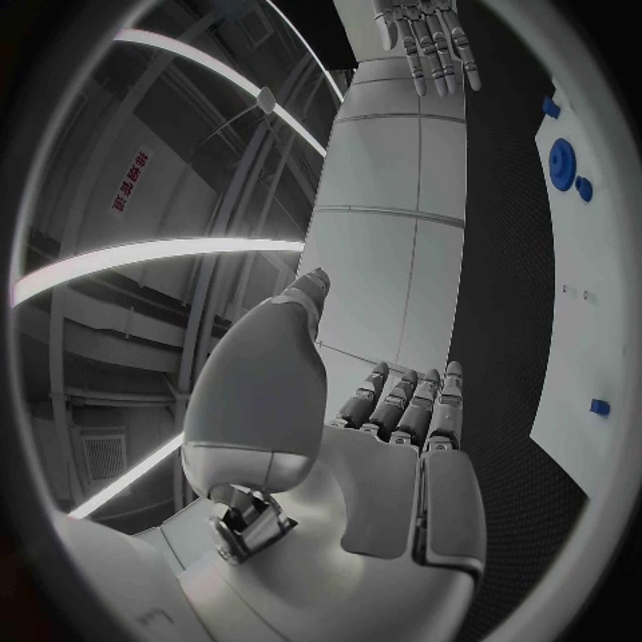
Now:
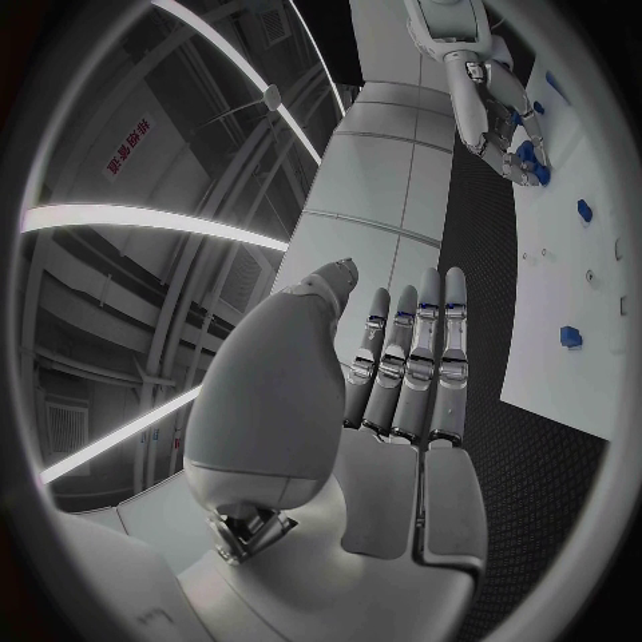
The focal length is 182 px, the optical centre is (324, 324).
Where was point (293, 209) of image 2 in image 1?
[304, 206]
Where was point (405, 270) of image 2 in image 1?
[427, 256]
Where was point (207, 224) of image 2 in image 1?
[220, 240]
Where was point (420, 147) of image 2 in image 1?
[428, 121]
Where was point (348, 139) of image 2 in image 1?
[350, 126]
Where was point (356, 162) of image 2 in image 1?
[362, 148]
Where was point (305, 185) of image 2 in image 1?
[313, 179]
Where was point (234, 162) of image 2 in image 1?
[238, 172]
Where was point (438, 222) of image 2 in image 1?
[458, 199]
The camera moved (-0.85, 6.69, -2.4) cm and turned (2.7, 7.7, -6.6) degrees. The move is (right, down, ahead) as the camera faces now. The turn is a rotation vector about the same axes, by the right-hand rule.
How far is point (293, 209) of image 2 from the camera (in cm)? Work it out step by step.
Match in image 1: (304, 206)
Lens distortion: too large to triangulate
Depth ≈ 329.7 cm
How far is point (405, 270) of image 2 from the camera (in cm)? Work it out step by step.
Match in image 1: (427, 256)
Lens distortion: too large to triangulate
Depth ≈ 116.8 cm
